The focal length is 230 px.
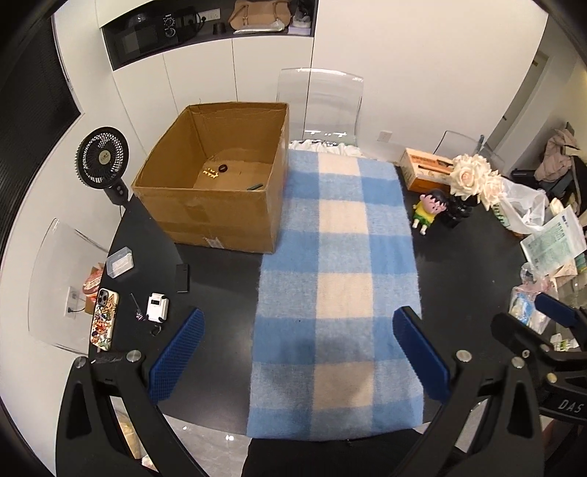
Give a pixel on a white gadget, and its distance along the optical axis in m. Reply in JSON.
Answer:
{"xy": [158, 306], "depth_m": 0.417}

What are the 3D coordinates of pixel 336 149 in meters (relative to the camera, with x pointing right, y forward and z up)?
(0.204, 1.123, 0.499)

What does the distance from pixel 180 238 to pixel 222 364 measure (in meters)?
0.302

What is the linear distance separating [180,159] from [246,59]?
0.879 metres

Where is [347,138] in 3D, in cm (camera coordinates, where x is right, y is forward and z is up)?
(27.4, 114.5, 57.8)

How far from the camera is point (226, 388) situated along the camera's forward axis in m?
0.377

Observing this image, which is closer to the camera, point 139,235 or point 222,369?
point 222,369

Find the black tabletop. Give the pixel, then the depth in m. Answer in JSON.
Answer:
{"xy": [220, 294], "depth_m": 0.469}

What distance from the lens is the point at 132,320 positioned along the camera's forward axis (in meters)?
0.416

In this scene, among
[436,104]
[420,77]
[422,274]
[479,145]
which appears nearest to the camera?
[422,274]

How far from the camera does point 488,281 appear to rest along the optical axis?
520mm

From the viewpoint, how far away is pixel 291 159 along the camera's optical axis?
660 mm

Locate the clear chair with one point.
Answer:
(323,103)

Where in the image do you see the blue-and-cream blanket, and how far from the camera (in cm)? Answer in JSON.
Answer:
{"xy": [341, 279], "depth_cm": 50.1}

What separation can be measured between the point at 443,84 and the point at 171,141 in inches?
58.50

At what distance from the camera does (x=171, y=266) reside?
0.489 metres

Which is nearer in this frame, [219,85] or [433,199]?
[433,199]

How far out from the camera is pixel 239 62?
91.3 centimetres

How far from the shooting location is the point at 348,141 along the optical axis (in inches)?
45.13

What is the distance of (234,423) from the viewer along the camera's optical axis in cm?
34.0

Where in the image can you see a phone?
[105,319]

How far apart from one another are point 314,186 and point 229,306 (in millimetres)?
389

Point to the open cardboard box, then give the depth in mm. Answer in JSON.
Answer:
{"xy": [217, 206], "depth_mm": 354}
